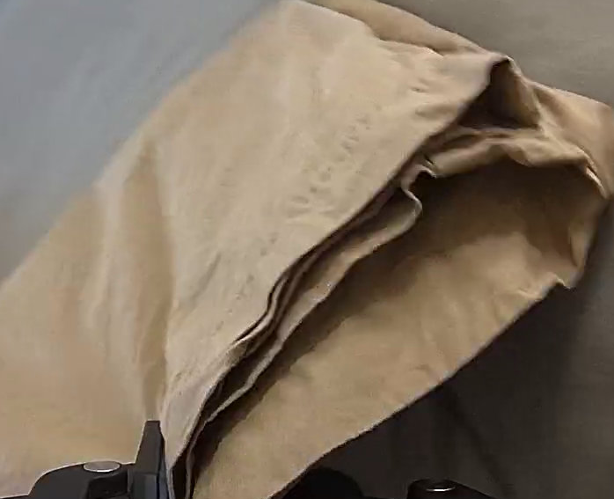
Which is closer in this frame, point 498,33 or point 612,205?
point 612,205

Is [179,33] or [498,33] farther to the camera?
[179,33]

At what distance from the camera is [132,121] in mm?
359

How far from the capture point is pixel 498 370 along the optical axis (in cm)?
16.2

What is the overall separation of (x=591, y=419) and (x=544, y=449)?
15mm

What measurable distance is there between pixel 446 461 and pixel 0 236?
0.338 meters

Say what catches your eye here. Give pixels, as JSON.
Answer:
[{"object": "folded khaki garment", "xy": [277, 222]}]

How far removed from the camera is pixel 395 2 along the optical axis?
0.234 meters

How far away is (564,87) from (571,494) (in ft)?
0.339

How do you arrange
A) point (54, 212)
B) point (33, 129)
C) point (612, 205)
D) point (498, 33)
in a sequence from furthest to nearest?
point (33, 129), point (54, 212), point (498, 33), point (612, 205)

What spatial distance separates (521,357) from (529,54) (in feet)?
0.278

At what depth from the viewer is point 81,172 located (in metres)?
0.364

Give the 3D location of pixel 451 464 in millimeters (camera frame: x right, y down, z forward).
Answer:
(36, 51, 151)

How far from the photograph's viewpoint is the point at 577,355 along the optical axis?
0.482 ft

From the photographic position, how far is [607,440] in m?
0.139

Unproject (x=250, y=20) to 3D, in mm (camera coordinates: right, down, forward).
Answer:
(-28, -125, 341)

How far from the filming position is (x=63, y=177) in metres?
0.375

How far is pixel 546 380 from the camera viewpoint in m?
0.153
